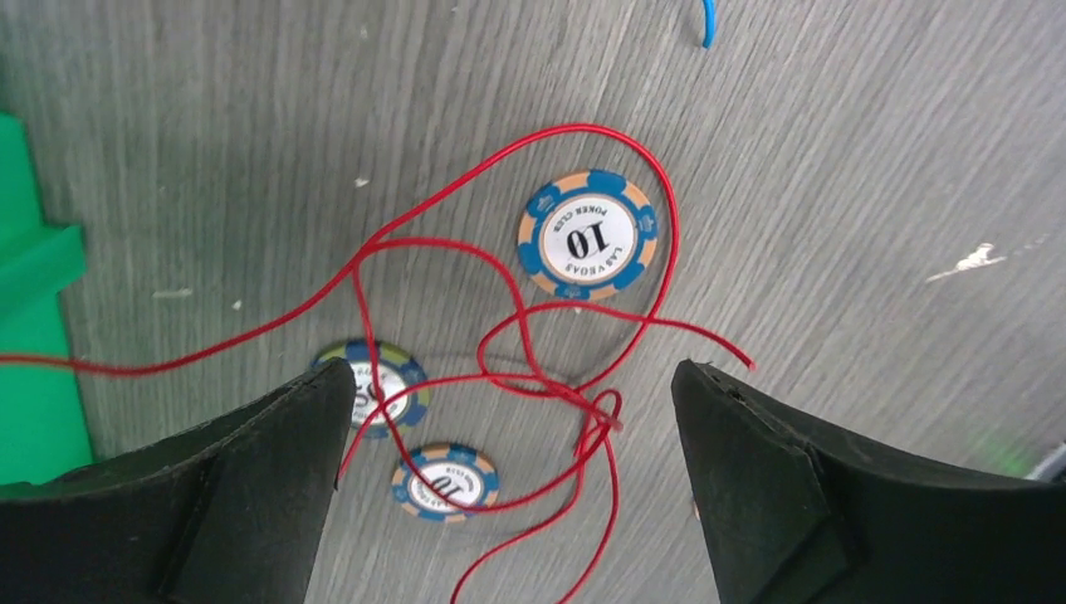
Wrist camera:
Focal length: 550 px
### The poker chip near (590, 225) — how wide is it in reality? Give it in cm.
The poker chip near (590, 225): about 4.0 centimetres.

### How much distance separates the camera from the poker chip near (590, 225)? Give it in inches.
6.0 inches from the camera.

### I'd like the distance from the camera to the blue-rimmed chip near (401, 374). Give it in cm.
The camera is 17.6 centimetres from the blue-rimmed chip near (401, 374).

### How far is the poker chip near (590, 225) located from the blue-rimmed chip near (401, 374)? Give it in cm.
Roughly 7.7 centimetres in a straight line.

